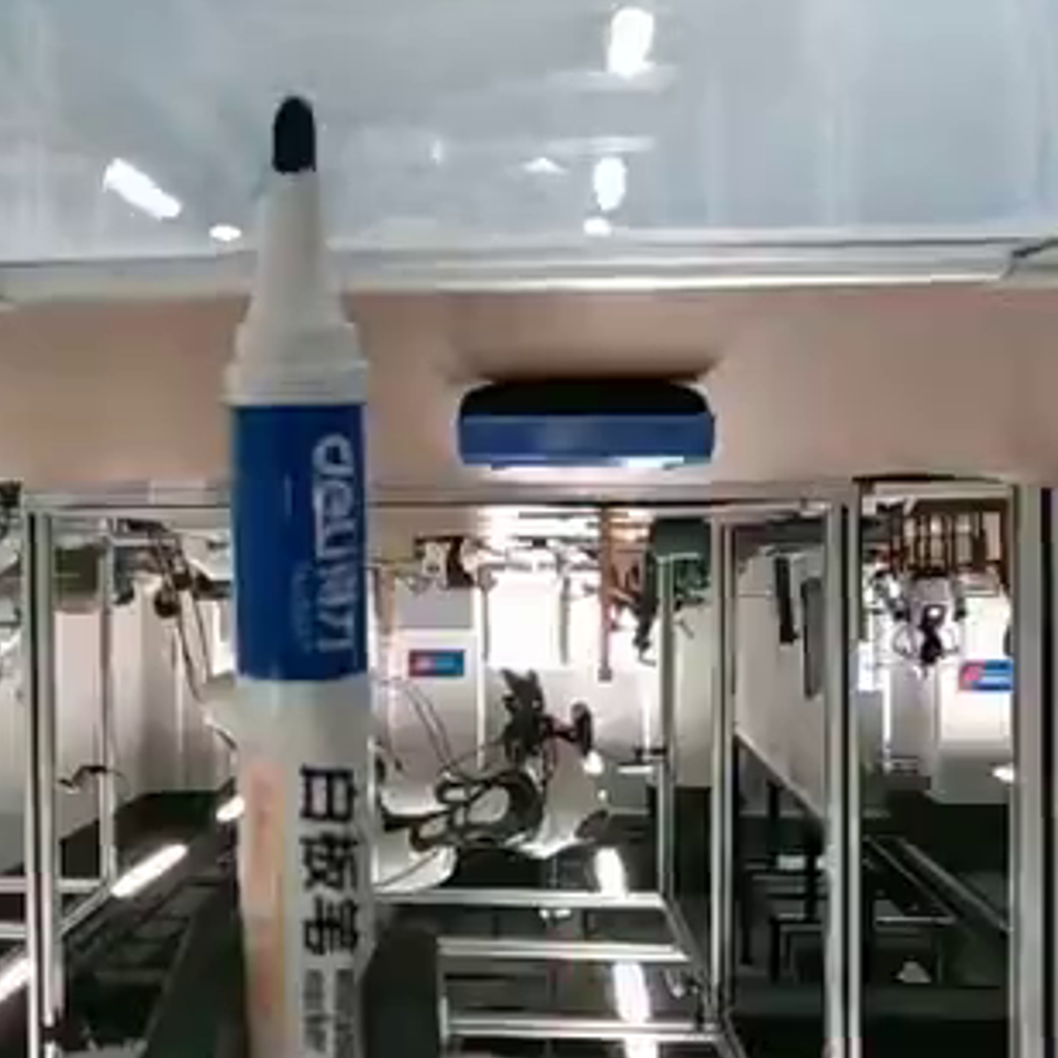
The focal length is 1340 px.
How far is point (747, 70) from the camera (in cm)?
16.9
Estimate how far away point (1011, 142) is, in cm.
19.8
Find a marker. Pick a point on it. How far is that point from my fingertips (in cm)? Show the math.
Where the fingertips would meet: pixel (316, 994), depth ≈ 15.6 cm
Marker: pixel (297, 747), depth ≈ 13.0 cm
Forward = object depth - fingertip depth = 13.0 - 15.6 = -2.6 cm
Right of the fingertips ≈ -0.1 cm
Down from the fingertips ≈ -3.3 cm
Straight-line distance = √(forward² + right² + down²) = √((-2.6)² + (-0.1)² + (-3.3)²) = 4.2 cm
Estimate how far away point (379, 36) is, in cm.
15.9
